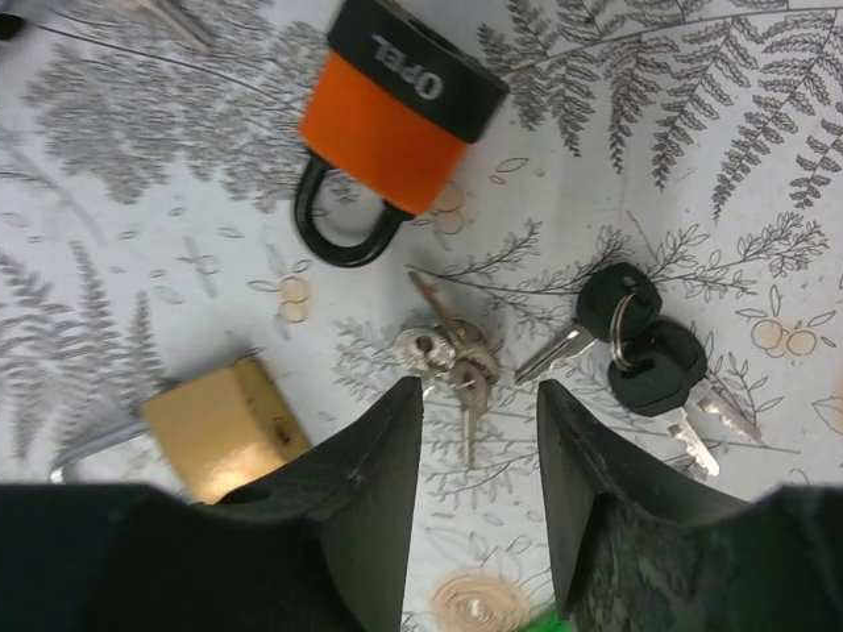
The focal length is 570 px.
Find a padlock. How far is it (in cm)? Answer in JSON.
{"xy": [405, 102], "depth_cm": 14.1}
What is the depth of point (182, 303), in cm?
19.8
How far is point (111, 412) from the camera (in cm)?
22.0
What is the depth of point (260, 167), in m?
0.18
